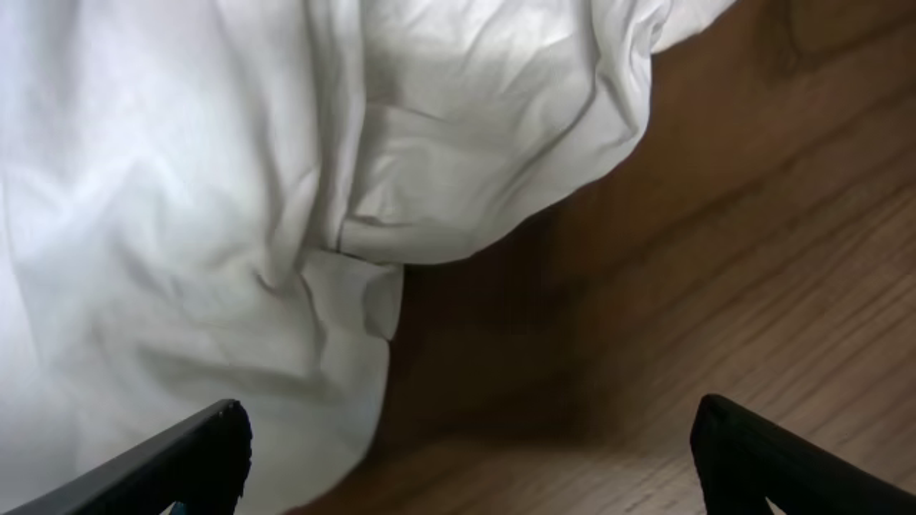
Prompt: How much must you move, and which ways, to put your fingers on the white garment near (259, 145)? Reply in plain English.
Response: For the jaws to reach the white garment, they need to travel 7.3 cm left, 3.5 cm up and 9.9 cm forward.

